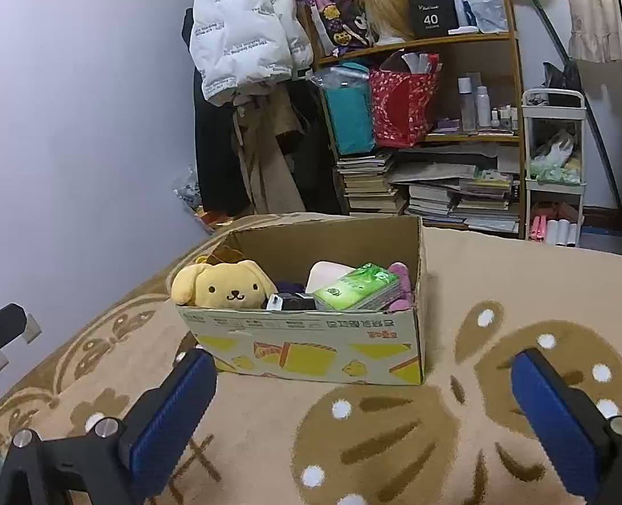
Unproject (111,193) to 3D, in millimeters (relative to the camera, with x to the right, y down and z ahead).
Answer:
(-787, -224, 1210)

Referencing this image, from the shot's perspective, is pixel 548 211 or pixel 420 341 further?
pixel 548 211

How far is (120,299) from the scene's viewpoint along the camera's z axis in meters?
0.651

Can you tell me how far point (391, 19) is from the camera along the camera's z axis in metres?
0.942

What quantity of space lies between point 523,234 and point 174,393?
1.186 metres

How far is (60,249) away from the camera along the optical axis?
108.5 cm

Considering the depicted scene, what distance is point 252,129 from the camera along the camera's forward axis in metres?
1.244

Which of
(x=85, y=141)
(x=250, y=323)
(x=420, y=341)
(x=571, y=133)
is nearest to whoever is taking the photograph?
(x=420, y=341)

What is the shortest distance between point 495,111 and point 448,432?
104.4cm

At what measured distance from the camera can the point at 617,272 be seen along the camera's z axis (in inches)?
13.37

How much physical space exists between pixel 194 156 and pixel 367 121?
765 mm

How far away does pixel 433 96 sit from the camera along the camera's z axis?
0.982 metres

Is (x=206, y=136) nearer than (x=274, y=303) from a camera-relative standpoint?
No

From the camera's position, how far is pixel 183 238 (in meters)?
1.473

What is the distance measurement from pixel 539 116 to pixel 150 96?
140.2 centimetres

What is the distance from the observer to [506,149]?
0.979m

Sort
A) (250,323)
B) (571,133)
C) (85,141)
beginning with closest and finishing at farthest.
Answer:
1. (250,323)
2. (571,133)
3. (85,141)

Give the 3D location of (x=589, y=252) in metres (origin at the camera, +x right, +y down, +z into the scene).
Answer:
(0.400, 0.001, 0.394)

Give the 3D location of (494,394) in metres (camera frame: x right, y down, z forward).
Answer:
(0.164, 0.133, 0.274)

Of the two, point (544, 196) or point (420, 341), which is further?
point (544, 196)

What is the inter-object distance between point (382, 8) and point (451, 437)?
1172 mm

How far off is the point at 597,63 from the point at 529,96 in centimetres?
37.5

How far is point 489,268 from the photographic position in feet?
1.432
